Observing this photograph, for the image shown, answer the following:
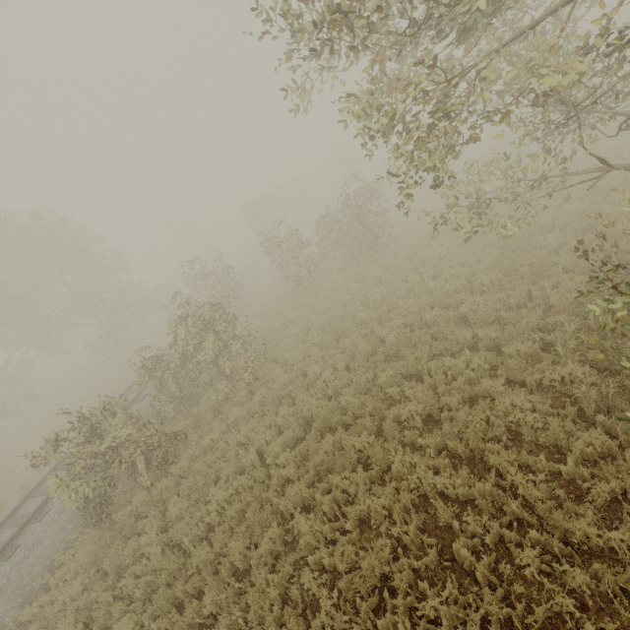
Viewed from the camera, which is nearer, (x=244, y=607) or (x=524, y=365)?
(x=244, y=607)

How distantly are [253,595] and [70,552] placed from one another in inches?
239

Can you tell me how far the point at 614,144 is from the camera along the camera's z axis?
15664 mm

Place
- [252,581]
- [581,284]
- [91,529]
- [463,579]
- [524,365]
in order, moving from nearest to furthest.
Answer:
1. [463,579]
2. [252,581]
3. [524,365]
4. [581,284]
5. [91,529]

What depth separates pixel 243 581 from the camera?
6.25m

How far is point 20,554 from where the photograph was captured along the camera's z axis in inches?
355

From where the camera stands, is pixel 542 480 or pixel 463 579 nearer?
pixel 463 579

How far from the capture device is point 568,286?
8.58m

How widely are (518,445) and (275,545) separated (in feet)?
16.9

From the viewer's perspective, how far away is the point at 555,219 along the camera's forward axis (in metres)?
12.5

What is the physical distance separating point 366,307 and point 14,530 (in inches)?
563

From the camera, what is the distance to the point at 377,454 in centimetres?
671

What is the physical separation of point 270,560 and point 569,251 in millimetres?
12327

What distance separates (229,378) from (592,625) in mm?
10849

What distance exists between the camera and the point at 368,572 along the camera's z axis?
498cm

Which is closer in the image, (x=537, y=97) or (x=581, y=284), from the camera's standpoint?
(x=537, y=97)

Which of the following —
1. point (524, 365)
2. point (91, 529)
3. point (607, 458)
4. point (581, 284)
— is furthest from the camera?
point (91, 529)

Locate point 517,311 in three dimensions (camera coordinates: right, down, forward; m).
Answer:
(5.33, -0.09, 8.30)

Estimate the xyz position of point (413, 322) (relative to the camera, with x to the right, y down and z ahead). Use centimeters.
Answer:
(345, 26, 1098)

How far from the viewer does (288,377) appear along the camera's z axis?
35.9ft

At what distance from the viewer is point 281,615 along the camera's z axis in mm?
5398

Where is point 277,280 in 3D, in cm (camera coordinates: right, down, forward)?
(-285, -262, 2366)
